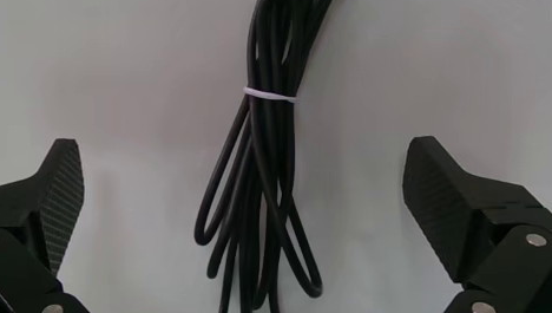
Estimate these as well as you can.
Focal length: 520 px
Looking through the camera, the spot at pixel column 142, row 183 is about 18 cm away.
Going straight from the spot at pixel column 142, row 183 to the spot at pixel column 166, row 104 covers 3 cm.
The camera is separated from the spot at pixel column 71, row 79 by 18 cm.
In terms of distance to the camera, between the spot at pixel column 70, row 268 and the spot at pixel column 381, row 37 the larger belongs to the spot at pixel column 70, row 268.
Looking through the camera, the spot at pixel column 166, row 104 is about 18 cm away.
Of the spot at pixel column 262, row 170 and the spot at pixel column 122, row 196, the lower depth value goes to the spot at pixel column 262, row 170.
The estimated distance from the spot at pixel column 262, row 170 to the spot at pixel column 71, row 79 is 8 cm.
